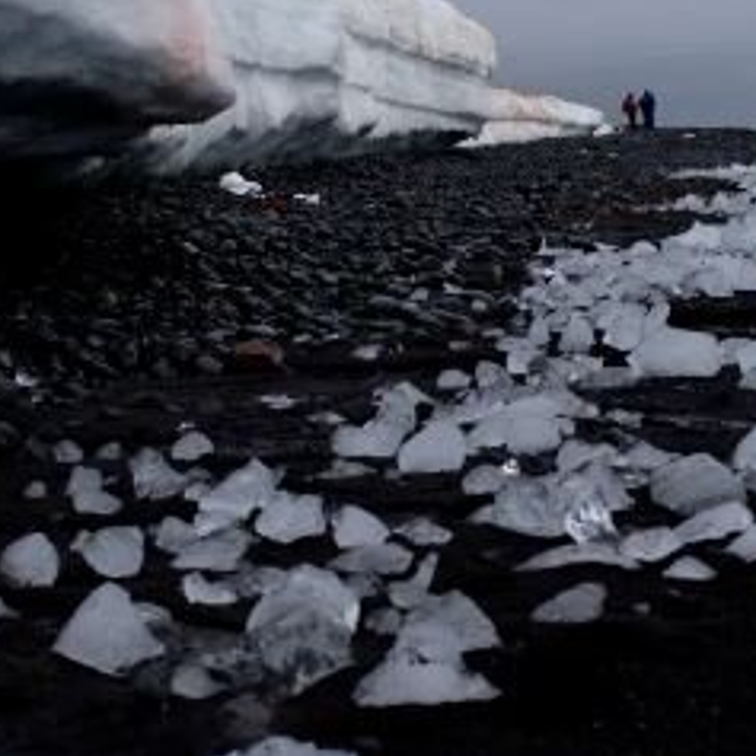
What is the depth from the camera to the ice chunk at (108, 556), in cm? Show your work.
Edge pixels: (71, 548), (145, 548)
Real size across the line of sight ≈ 14.2 cm
Size in pixels = 145 - 71 = 74 px
Focal length ≈ 1290 px
Depth = focal length * real size / size in pixels = 1290 * 14.2 / 74 = 247.5 cm
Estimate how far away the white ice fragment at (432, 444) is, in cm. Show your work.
Edge pixels: (398, 449), (469, 449)
Real size across the line of sight ≈ 16.4 cm
Size in pixels = 469 - 398 = 71 px
Depth = focal length * real size / size in pixels = 1290 * 16.4 / 71 = 298.0 cm
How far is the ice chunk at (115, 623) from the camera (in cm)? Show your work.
Edge pixels: (84, 598), (161, 655)
Real size across the line of sight ≈ 14.9 cm
Size in pixels = sqrt((161 - 84)^2 + (655 - 598)^2) = 96 px
Depth = focal length * real size / size in pixels = 1290 * 14.9 / 96 = 200.2 cm
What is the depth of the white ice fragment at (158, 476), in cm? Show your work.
Edge pixels: (130, 476), (189, 476)
Real size across the line of sight ≈ 13.5 cm
Size in pixels = 189 - 130 = 59 px
Depth = focal length * real size / size in pixels = 1290 * 13.5 / 59 = 295.2 cm
